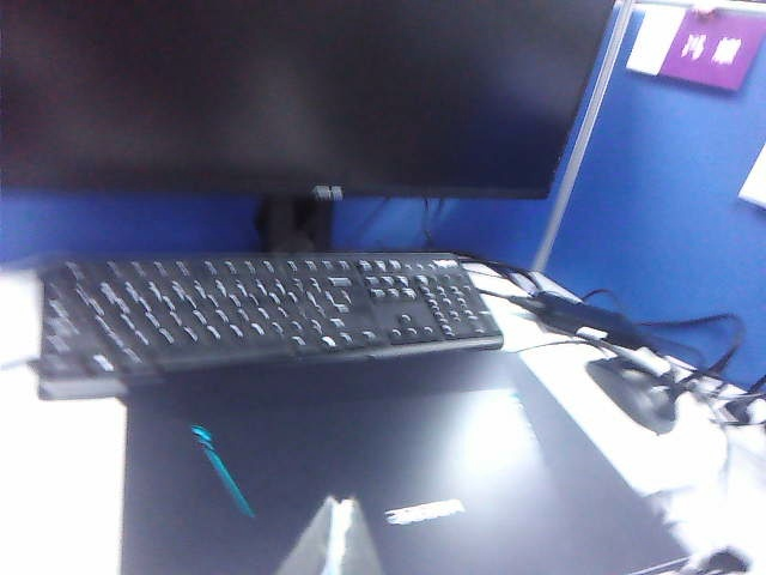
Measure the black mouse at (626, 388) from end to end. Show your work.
True span ~ 9.7 cm
Endpoints: (586, 368), (675, 414)
Span in the image = sqrt((675 - 586)**2 + (414 - 368)**2) = 100 px
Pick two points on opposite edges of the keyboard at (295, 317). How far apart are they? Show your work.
True span ~ 43.0 cm
Endpoints: (43, 330), (486, 308)
Span in the image = sqrt((486 - 43)**2 + (330 - 308)**2) = 444 px
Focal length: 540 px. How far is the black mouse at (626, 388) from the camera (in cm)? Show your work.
Depth = focal length * true span / span in the image = 540 * 9.7 / 100 = 52.4 cm
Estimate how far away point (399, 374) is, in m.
0.479
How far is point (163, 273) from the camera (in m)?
0.513
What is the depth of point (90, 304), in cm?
46.4
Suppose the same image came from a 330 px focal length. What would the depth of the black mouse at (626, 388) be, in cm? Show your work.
Depth = focal length * true span / span in the image = 330 * 9.7 / 100 = 32.0 cm
